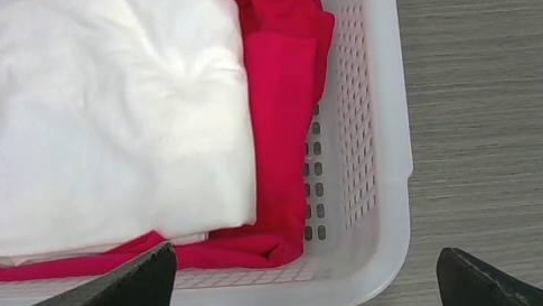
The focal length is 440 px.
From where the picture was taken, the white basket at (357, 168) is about twenty-six centimetres away.
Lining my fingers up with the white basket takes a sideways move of three centimetres right.
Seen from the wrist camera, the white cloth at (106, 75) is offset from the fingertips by thirteen centimetres left.
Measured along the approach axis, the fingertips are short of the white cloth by sixteen centimetres.
